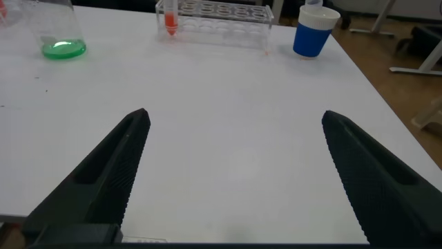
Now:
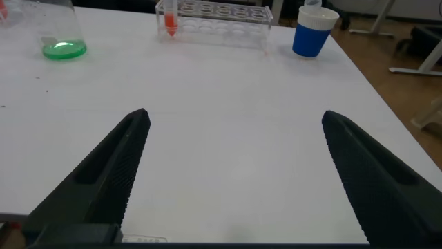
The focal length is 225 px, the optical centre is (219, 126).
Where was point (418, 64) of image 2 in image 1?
[418, 64]
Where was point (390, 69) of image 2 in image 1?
[391, 69]
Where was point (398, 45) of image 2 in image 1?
[399, 45]
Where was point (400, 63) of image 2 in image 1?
[400, 62]
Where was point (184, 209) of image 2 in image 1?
[184, 210]
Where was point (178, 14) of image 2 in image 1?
[178, 13]
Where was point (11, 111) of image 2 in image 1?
[10, 110]
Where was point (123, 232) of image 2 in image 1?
[123, 232]
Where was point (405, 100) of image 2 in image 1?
[405, 100]
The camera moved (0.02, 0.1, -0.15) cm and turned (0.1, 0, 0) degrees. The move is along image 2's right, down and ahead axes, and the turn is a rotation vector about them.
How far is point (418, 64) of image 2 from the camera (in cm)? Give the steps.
Match in image 1: (418, 64)
Lens distortion: small
Without the rotation = (418, 64) rotated by (-0.1, 0, 0) degrees = (418, 64)
Shift in x = 418 - 418 = 0 px, too small to triangulate
Estimated depth ≈ 217.2 cm
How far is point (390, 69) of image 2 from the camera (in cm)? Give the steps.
Match in image 1: (391, 69)
Lens distortion: small
Without the rotation = (391, 69) rotated by (-0.1, 0, 0) degrees = (391, 69)
Shift in x = 391 - 390 = 1 px, too small to triangulate
Estimated depth ≈ 200.3 cm
